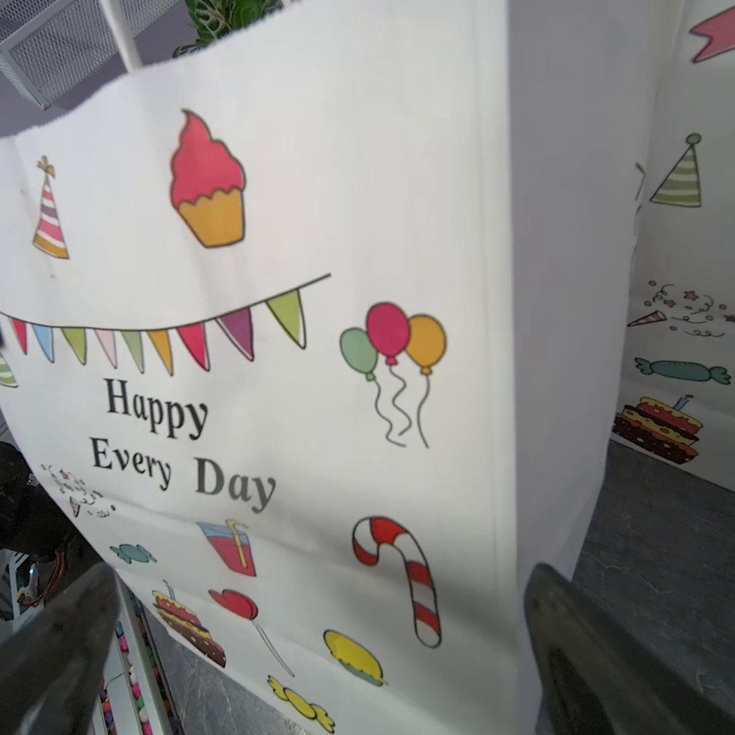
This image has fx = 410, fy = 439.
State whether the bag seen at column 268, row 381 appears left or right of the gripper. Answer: left
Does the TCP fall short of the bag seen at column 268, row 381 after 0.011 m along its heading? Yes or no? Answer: Yes.
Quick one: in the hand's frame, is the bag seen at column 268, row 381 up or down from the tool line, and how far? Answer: Up by 0.037 m.
